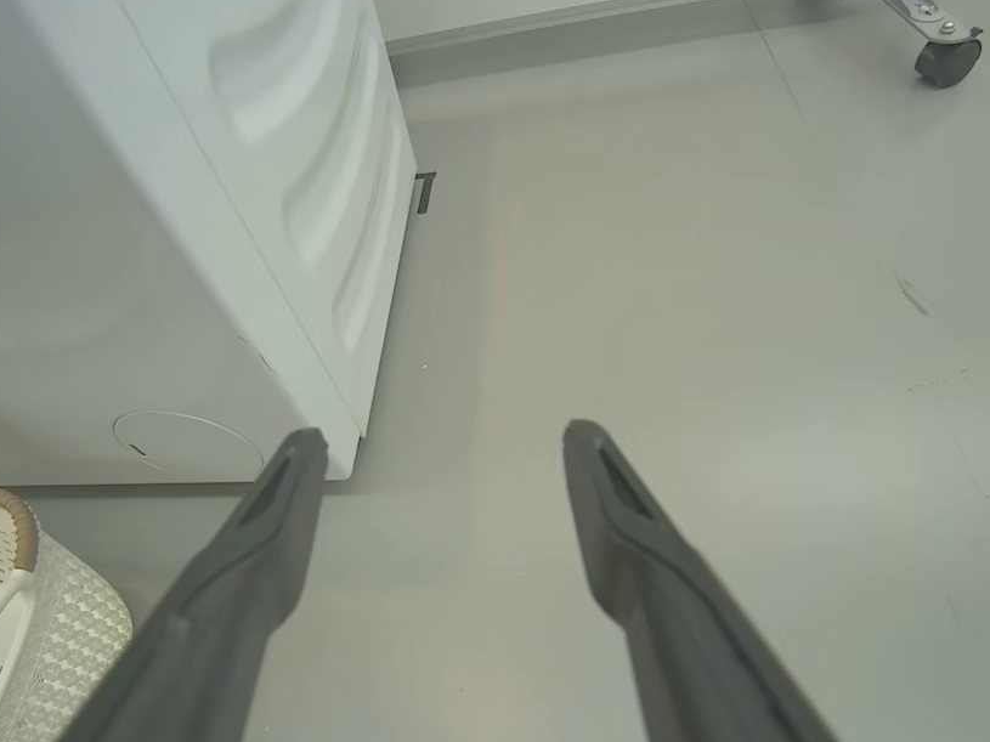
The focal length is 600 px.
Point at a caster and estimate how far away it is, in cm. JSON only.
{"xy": [948, 61], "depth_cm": 63.7}
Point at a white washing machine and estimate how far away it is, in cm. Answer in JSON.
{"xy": [78, 158], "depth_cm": 24.3}
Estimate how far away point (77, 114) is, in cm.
22.7
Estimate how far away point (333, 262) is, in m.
0.457
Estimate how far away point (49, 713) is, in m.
0.347
